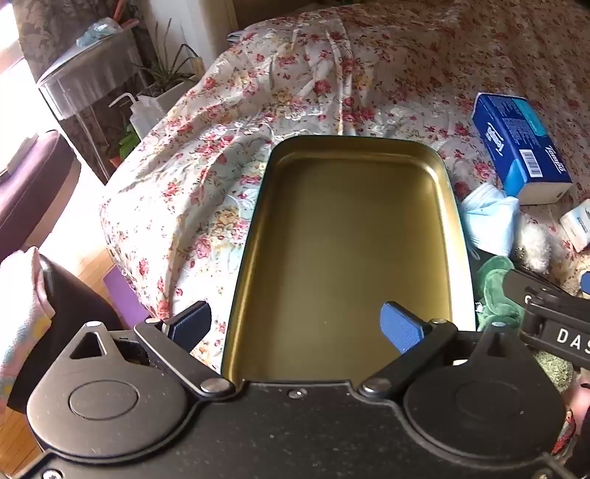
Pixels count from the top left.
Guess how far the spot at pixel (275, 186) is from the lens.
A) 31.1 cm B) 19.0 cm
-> A) 31.1 cm
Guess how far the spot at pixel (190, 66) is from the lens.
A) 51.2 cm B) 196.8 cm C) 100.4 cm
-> A) 51.2 cm
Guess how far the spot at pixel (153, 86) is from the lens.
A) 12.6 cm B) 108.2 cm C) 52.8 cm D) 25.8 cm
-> C) 52.8 cm
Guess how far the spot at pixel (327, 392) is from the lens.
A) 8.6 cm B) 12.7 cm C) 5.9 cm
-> C) 5.9 cm
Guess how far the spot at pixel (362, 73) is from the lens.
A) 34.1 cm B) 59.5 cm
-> A) 34.1 cm
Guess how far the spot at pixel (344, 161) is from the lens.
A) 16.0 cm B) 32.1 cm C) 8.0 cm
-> B) 32.1 cm
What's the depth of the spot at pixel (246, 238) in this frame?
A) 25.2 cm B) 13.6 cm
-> A) 25.2 cm
